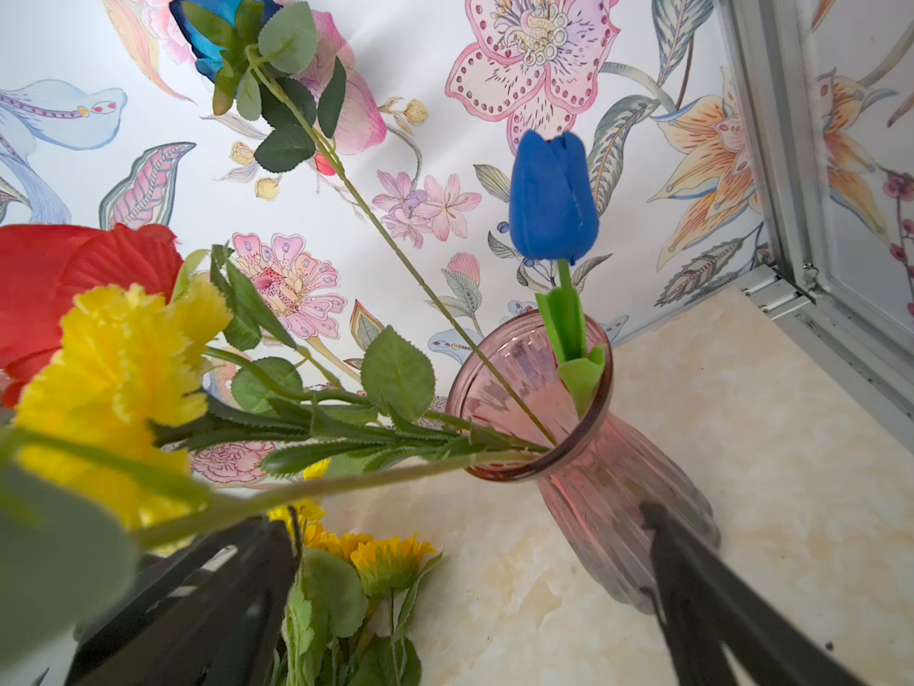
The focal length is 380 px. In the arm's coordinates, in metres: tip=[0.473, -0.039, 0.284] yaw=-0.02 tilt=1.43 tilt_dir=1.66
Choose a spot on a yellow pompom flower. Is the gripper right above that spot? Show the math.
Yellow pompom flower: at (111, 379)
Spot straight below the gripper: below the picture
Error right in the picture ≈ -0.051 m
Error up in the picture ≈ 0.019 m
Picture right, in the arm's axes = (cos(yaw), sin(yaw)) = (cos(-0.02), sin(-0.02)) = (1.000, -0.020)
Picture up, in the arm's axes = (-sin(yaw), cos(yaw)) = (0.020, 1.000)
Move = error right × picture right + error up × picture up = -0.051 × (1.000, -0.020) + 0.019 × (0.020, 1.000) = (-0.051, 0.020) m
Goal = tip + move = (0.473, -0.039) + (-0.051, 0.020) = (0.422, -0.019) m
Length of the move = √((-0.051)² + 0.020²) = 0.055 m
Lined up (within 0.02 m)? 0.055 ≥ 0.02, so no
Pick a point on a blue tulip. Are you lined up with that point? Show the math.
Blue tulip: at (554, 200)
Spot straight below the gripper: below the picture
Error right in the picture ≈ 0.051 m
Error up in the picture ≈ 0.086 m
Picture right, in the arm's axes = (cos(yaw), sin(yaw)) = (cos(-0.02), sin(-0.02)) = (1.000, -0.020)
Picture up, in the arm's axes = (-sin(yaw), cos(yaw)) = (0.020, 1.000)
Move = error right × picture right + error up × picture up = 0.051 × (1.000, -0.020) + 0.086 × (0.020, 1.000) = (0.053, 0.085) m
Goal = tip + move = (0.473, -0.039) + (0.053, 0.085) = (0.526, 0.046) m
Length of the move = √(0.053² + 0.085²) = 0.100 m
Lined up (within 0.02 m)? 0.100 ≥ 0.02, so no
